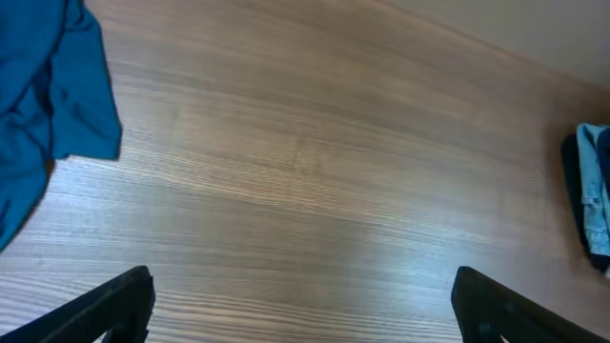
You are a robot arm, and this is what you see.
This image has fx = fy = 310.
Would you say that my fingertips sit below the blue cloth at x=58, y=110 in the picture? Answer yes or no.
yes

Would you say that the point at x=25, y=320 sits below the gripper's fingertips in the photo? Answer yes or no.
yes

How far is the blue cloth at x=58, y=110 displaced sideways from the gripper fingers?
left: 278 millimetres

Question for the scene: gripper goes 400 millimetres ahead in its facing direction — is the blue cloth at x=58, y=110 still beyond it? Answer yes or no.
no

